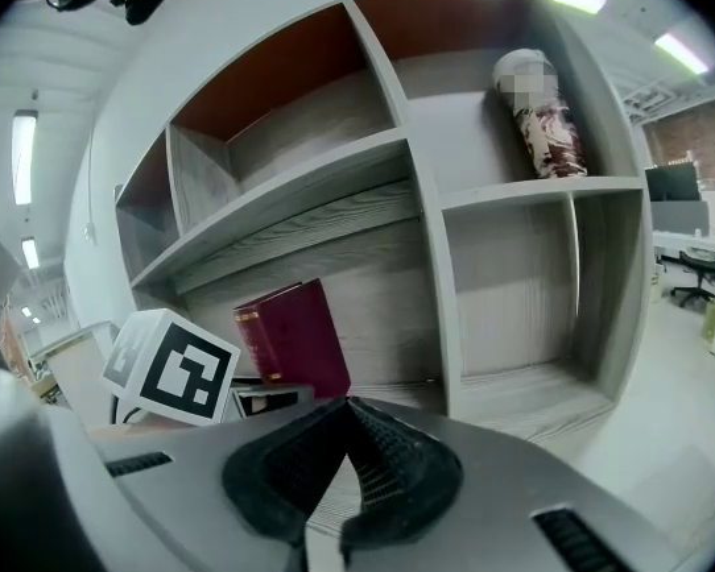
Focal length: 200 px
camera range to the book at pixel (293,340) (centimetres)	24
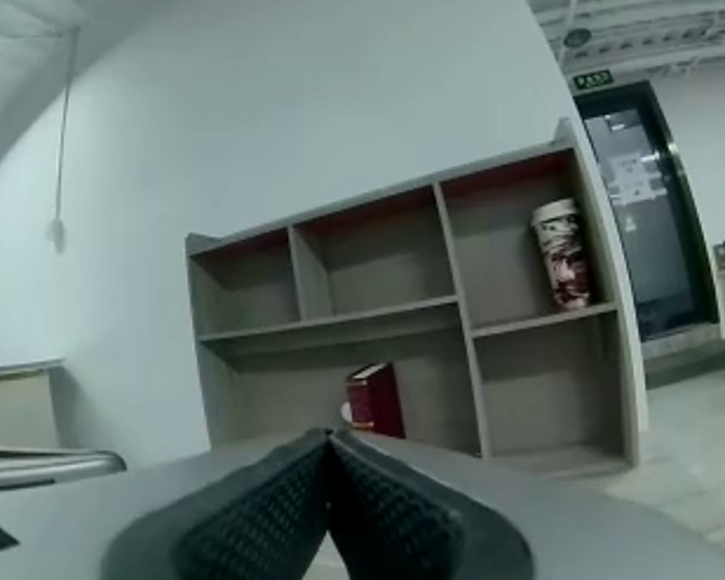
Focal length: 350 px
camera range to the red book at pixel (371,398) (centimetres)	63
